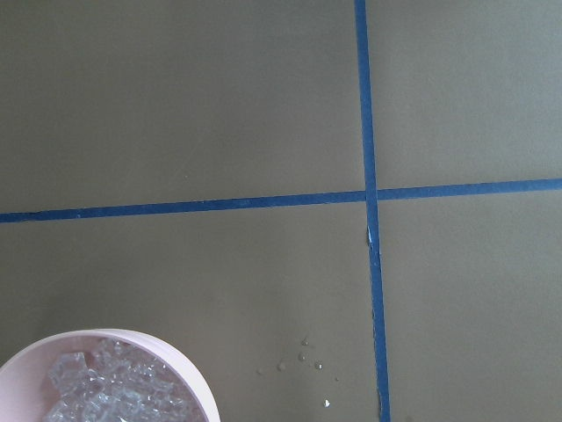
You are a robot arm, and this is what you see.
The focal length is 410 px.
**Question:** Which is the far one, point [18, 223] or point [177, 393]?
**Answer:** point [18, 223]

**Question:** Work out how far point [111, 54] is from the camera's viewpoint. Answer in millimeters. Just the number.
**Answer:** 411

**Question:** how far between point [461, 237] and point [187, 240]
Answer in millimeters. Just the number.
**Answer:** 260

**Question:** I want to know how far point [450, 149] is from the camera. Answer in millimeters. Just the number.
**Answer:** 379

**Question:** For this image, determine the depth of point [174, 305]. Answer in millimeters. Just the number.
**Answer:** 397

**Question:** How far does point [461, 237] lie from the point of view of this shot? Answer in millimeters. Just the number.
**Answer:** 376

